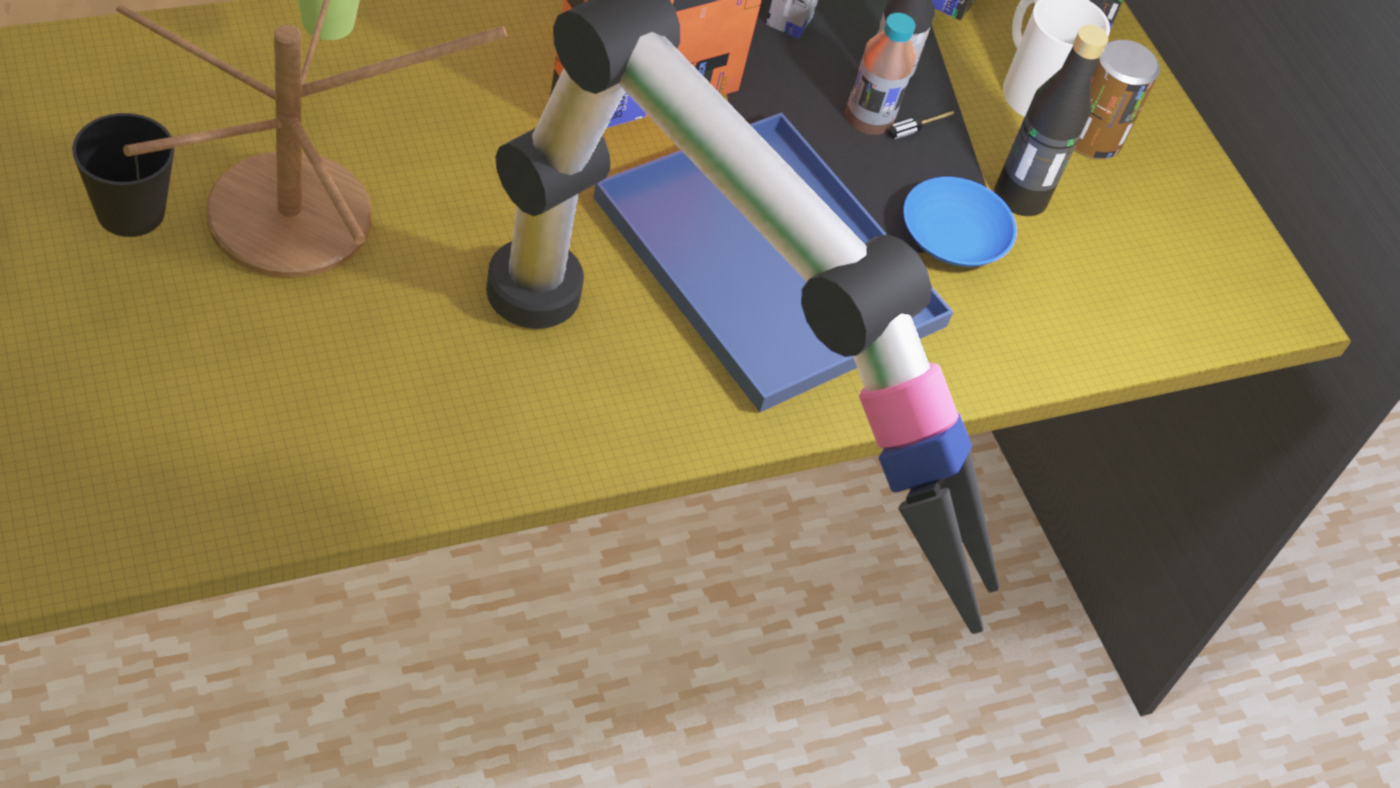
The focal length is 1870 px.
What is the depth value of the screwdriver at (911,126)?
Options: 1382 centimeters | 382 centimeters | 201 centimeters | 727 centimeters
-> 201 centimeters
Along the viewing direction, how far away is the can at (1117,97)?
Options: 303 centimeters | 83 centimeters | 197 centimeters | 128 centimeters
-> 197 centimeters
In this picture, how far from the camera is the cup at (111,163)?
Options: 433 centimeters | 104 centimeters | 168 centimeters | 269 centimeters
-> 168 centimeters
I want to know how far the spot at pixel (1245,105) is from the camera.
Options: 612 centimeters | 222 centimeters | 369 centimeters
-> 222 centimeters
